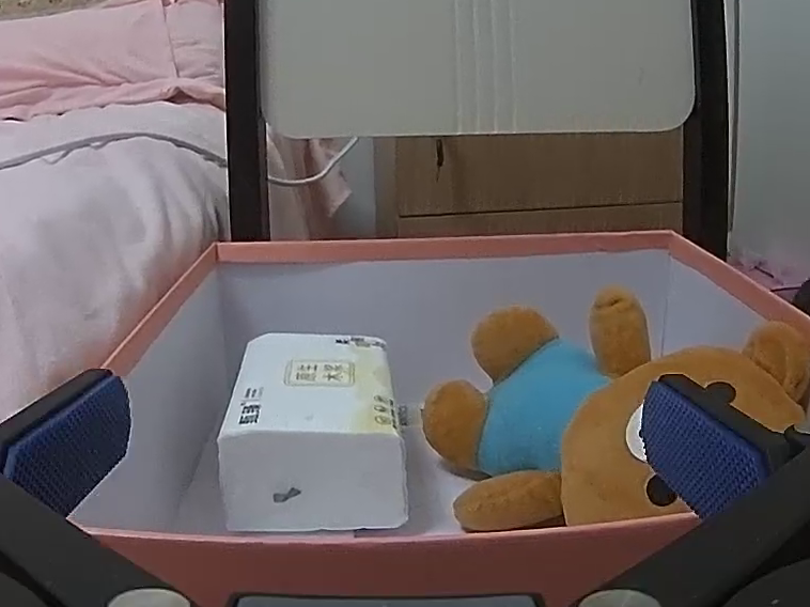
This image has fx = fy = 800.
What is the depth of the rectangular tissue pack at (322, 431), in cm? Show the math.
Real size ≈ 8.5 cm
Edge pixels: (218, 435), (401, 429)
Size in pixels = √((401 − 218)² + (435 − 429)²) = 183 px
Distance from the camera = focal length × real size / size in pixels = 800 × 8.5 / 183 = 37.2 cm
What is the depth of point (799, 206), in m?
1.222
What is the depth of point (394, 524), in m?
0.363
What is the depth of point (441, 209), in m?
0.970
